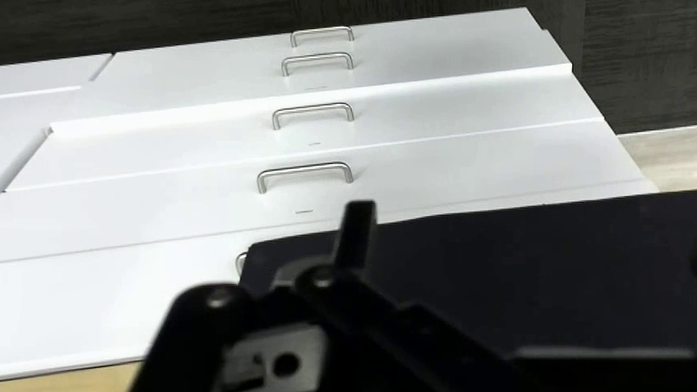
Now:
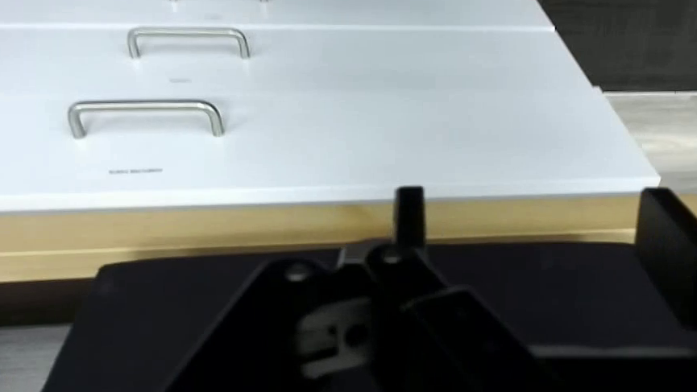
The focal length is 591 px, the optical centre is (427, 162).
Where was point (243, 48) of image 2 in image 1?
[349, 176]
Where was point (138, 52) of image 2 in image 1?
[267, 190]
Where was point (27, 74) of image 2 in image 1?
[188, 221]
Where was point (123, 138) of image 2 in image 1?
hidden
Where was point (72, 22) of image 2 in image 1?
[207, 165]
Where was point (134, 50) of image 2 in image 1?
[264, 188]
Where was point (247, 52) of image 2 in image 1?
[353, 179]
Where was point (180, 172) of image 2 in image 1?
hidden
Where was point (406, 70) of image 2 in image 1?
[485, 180]
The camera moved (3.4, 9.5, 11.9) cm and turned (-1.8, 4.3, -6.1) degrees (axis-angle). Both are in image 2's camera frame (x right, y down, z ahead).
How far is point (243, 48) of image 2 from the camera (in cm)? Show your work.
Match in image 1: (349, 176)
Lens distortion: small
Corrected for the turn = (349, 176) rotated by (1.8, -4.3, 6.1) degrees = (303, 147)
Parallax in y = 147 - 48 = 99 px
Pixels from centre = 147 - 162 = -15 px
Depth = (focal length * move down - pixels from centre * move ahead) / parallax = (591 * 9.5 - (-15) * 11.9) / 99 = (5614.5 - (-178.5)) / 99 = 5793 / 99 = 58.5 cm
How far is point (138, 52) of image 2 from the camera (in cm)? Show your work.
Match in image 1: (267, 190)
Lens distortion: small
Corrected for the turn = (267, 190) rotated by (1.8, -4.3, 6.1) degrees = (217, 152)
Parallax in y = 152 - 52 = 100 px
Pixels from centre = 152 - 162 = -10 px
Depth = (focal length * move down - pixels from centre * move ahead) / parallax = (591 * 9.5 - (-10) * 11.9) / 100 = (5614.5 - (-119)) / 100 = 5733.5 / 100 = 57.3 cm
